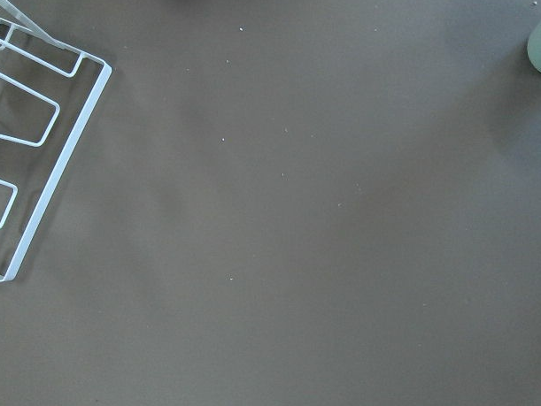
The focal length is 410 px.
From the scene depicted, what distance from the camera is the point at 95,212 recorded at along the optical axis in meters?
0.391

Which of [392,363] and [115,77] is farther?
[115,77]

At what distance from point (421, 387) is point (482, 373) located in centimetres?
5.6

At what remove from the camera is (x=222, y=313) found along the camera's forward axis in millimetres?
379

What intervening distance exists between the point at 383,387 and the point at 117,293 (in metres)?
0.258

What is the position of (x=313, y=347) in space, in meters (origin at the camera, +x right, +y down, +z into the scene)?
(0.039, 0.131, 0.373)

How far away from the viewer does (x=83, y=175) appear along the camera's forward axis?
395mm

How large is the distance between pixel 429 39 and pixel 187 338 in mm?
364

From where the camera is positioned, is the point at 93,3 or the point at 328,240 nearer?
the point at 328,240

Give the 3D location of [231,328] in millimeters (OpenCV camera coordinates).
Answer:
(-36, 115, 377)

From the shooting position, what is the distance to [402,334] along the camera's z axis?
37.1 centimetres

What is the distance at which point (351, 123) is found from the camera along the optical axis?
1.280ft

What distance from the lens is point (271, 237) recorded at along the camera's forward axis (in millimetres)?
383

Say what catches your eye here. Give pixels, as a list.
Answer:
- wire rack [27, 123]

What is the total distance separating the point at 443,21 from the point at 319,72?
0.426 ft

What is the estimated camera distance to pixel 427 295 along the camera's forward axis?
0.373 m

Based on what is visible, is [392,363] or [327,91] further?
[327,91]

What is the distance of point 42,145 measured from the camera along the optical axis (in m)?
0.399
